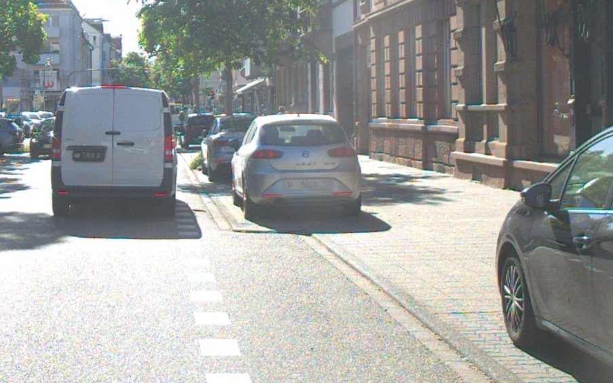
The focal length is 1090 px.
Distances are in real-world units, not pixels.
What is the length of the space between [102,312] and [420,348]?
2429mm

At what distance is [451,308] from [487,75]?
47.8ft

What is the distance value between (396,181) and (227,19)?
7.32 meters

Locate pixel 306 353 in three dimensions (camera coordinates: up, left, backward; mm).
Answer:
(-977, 8, -7095)

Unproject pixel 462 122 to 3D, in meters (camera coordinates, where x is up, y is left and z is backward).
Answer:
(1.45, -3.40, -24.34)

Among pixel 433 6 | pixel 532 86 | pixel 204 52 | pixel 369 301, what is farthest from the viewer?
pixel 204 52

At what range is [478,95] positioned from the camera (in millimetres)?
23871

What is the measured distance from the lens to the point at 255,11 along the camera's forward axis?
3006 centimetres

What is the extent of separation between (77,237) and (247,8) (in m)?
15.9

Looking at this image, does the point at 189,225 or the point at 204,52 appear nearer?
the point at 189,225

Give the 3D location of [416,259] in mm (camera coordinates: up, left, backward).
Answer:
(-651, -1108, -11478)

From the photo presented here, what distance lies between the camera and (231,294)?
9322mm

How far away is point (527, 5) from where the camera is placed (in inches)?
813

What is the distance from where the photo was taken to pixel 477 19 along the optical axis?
77.9ft

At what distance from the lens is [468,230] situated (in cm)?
1416

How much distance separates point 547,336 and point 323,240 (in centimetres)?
628

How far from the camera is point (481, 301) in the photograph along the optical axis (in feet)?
29.7

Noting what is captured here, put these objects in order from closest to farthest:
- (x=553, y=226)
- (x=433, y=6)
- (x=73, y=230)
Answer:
(x=553, y=226) → (x=73, y=230) → (x=433, y=6)

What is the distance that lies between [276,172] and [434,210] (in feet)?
8.82

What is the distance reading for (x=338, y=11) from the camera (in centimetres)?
4063

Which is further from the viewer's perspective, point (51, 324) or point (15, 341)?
point (51, 324)

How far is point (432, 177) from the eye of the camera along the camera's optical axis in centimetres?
2387

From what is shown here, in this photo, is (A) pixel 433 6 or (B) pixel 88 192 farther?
(A) pixel 433 6
